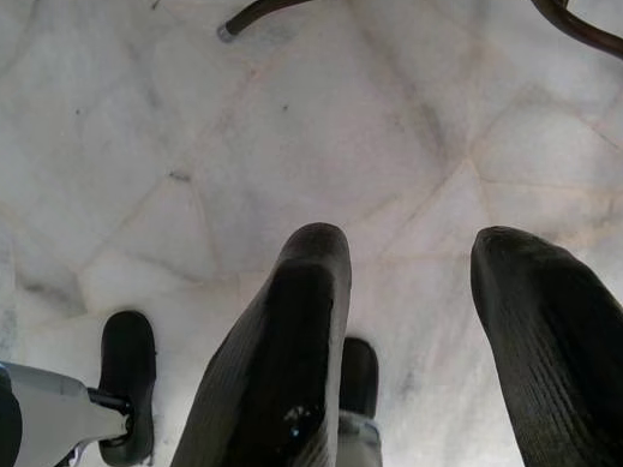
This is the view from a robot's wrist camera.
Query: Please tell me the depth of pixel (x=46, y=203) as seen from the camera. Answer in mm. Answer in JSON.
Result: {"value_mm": 722}
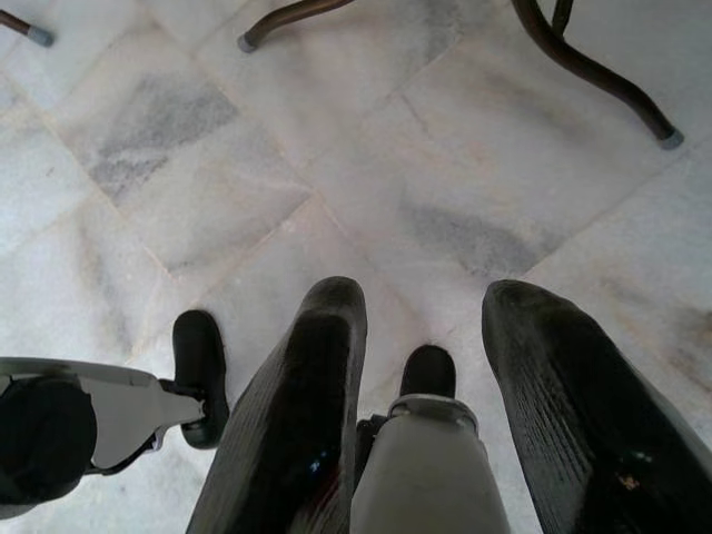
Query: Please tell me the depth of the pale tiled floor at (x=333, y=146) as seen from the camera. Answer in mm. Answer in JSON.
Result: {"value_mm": 673}
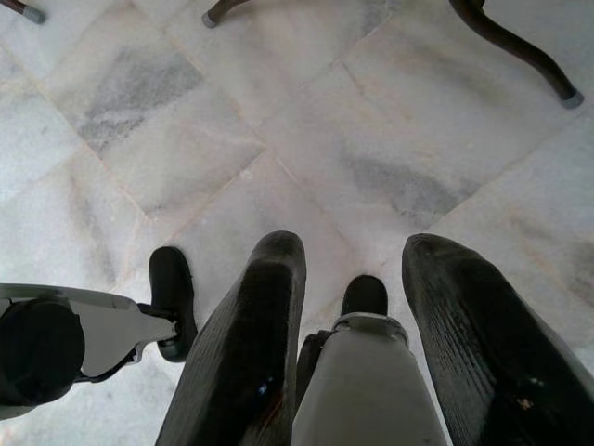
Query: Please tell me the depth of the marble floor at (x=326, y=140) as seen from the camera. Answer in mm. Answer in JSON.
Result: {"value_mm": 645}
